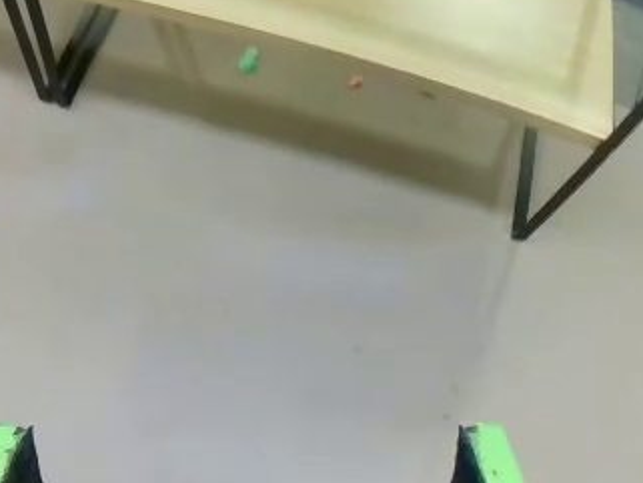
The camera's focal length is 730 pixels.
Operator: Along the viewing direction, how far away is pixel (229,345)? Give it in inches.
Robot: It's 20.6 inches away.
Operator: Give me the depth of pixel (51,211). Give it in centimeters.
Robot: That's 53.8 centimeters.
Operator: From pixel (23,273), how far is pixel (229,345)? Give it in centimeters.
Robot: Best guess: 16.8 centimeters.
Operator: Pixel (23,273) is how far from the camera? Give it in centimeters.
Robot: It's roughly 51.8 centimeters from the lens.
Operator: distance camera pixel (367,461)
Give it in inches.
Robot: The depth is 19.9 inches.
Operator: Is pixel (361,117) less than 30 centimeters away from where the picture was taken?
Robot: No.
